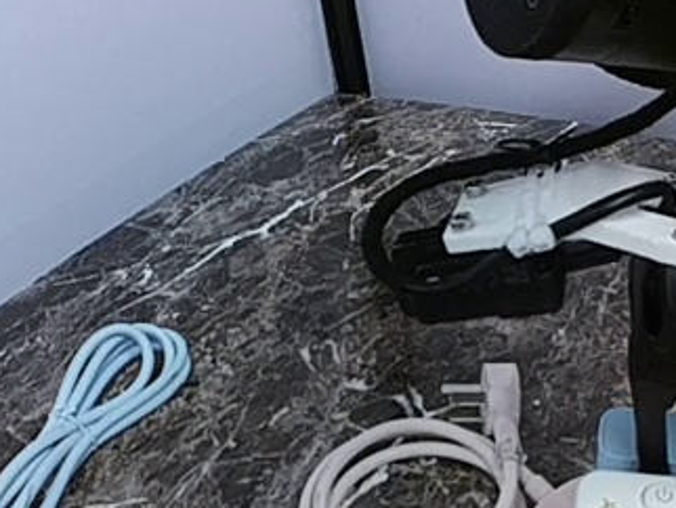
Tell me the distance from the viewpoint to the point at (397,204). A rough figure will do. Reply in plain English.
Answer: Relative to the camera, the point at (397,204) sits at a depth of 232 mm.
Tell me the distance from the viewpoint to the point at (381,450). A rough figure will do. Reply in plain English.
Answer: Relative to the camera, the point at (381,450) sits at a depth of 352 mm.
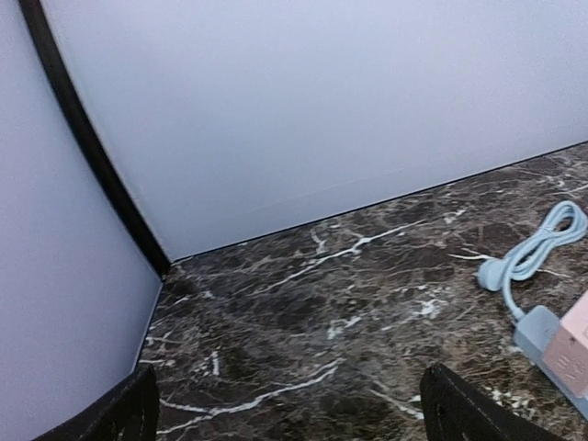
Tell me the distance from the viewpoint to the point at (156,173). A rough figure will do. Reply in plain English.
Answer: Relative to the camera, the point at (156,173) sits at a depth of 530 mm.
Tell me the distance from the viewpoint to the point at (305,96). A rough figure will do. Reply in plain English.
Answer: Relative to the camera, the point at (305,96) sits at a depth of 469 mm.
